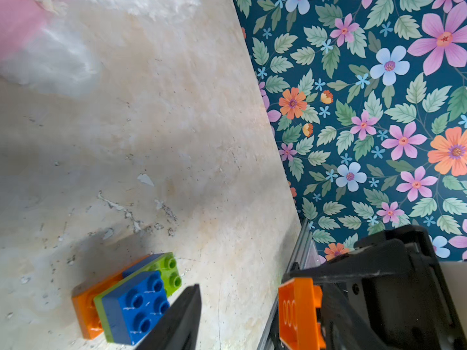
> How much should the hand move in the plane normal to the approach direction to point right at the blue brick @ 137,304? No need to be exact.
You'd move 86 millimetres to the left and 51 millimetres down.
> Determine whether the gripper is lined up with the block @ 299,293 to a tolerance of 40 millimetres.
Yes
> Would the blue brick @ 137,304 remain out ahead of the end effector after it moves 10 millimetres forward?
Yes
